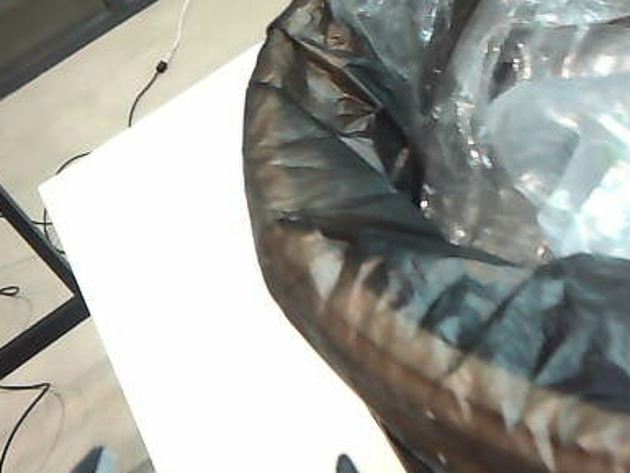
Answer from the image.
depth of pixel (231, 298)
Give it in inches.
20.2
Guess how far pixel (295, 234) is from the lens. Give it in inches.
6.1
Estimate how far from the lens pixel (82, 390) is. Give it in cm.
159.1
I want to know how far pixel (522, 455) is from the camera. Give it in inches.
4.5
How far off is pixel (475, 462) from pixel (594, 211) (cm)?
7.1
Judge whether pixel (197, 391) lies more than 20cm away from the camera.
yes
